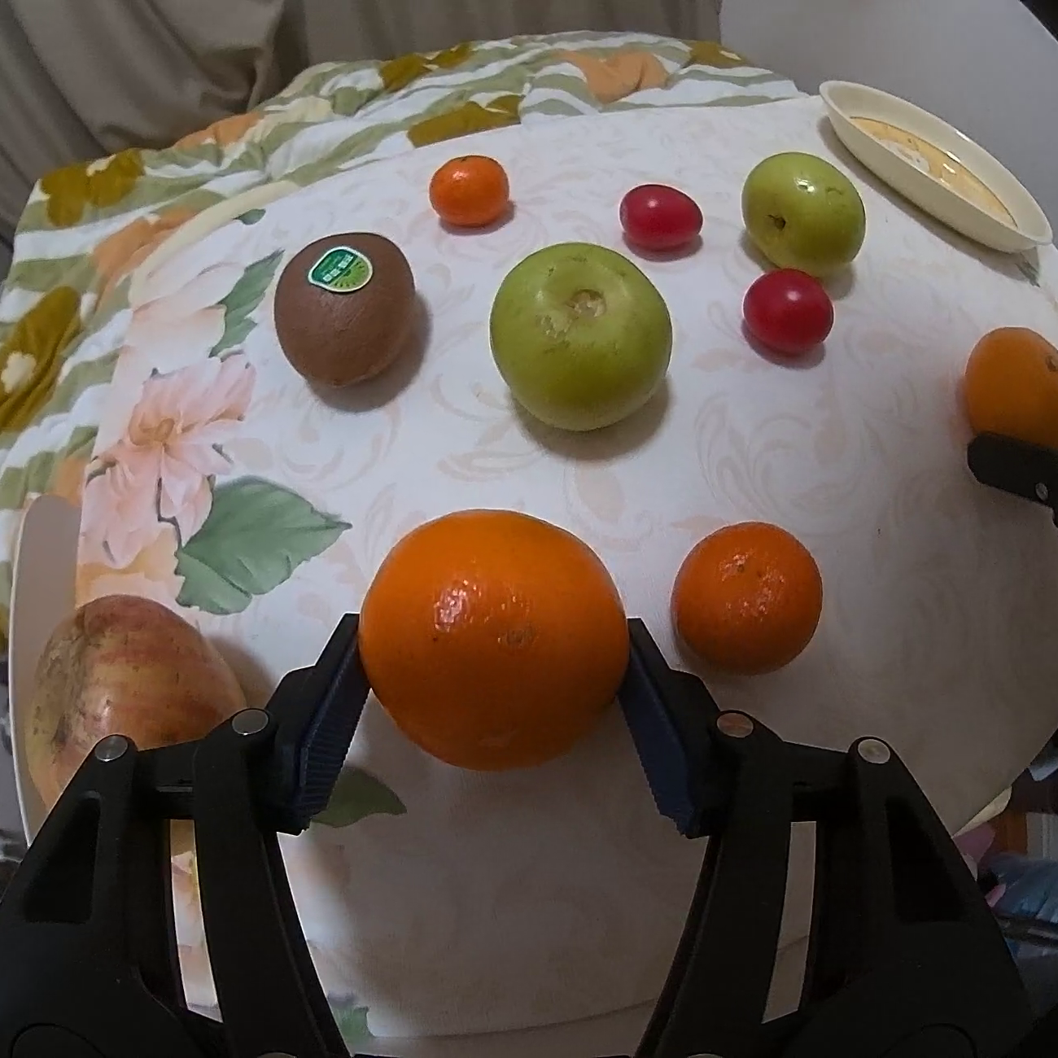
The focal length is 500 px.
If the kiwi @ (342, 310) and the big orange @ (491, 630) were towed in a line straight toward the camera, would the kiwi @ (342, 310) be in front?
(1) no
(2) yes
1
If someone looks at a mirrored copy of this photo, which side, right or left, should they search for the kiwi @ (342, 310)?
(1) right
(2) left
1
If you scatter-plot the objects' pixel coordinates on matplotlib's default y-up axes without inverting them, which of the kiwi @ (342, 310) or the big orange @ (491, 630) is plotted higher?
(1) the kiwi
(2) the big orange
2
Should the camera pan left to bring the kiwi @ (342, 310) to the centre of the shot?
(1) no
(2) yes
2
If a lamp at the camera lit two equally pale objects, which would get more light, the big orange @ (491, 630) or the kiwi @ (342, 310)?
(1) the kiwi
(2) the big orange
2
